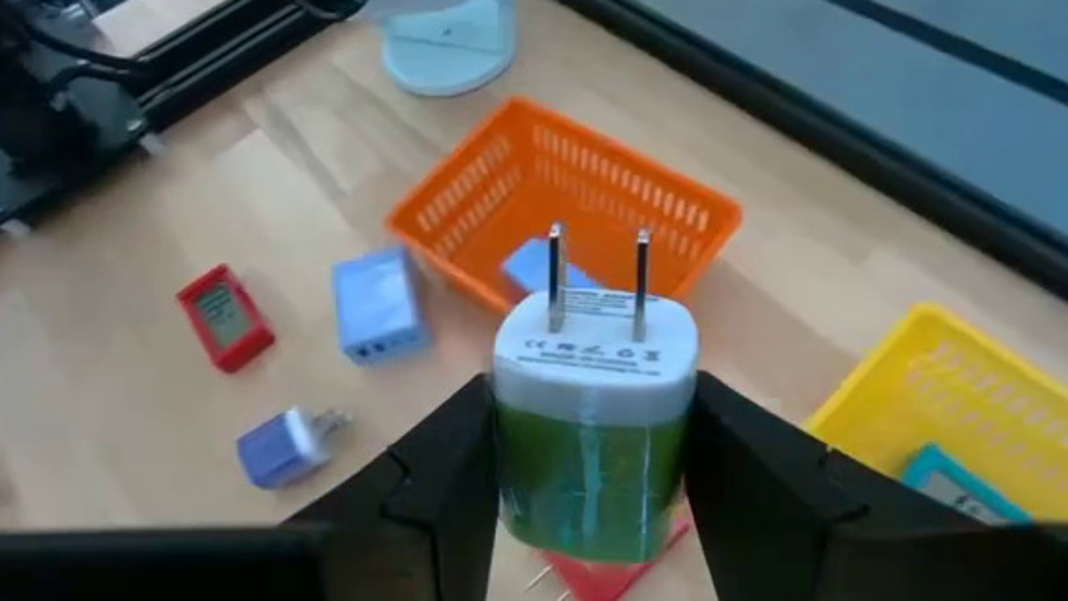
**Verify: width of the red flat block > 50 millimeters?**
No

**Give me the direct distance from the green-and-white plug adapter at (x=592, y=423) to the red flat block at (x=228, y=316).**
334 millimeters

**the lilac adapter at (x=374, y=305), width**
46 millimeters

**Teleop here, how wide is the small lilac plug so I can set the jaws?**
33 millimeters

